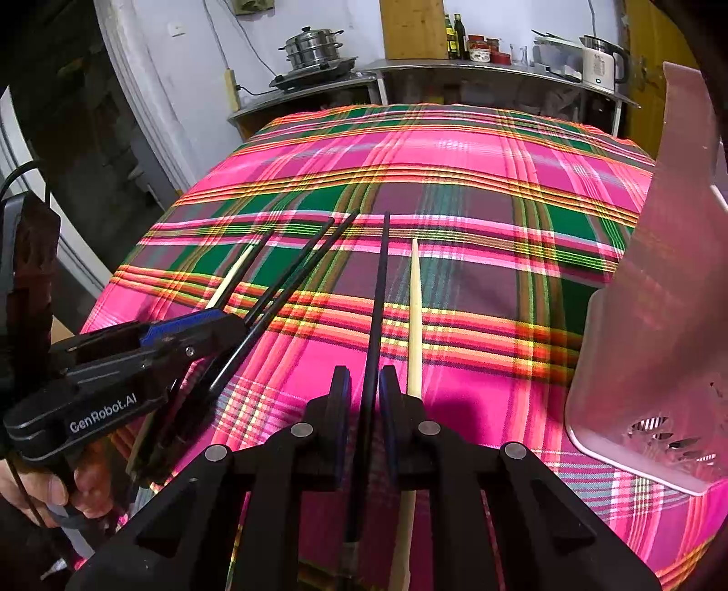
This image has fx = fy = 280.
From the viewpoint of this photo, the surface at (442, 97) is 104.1 cm away.
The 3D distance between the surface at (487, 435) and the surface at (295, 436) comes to 7.8 cm.
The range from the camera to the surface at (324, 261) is 18.1 cm.
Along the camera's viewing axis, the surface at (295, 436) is 7.5 cm out.
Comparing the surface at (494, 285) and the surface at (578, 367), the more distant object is the surface at (494, 285).
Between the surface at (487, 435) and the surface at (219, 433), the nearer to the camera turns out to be the surface at (487, 435).
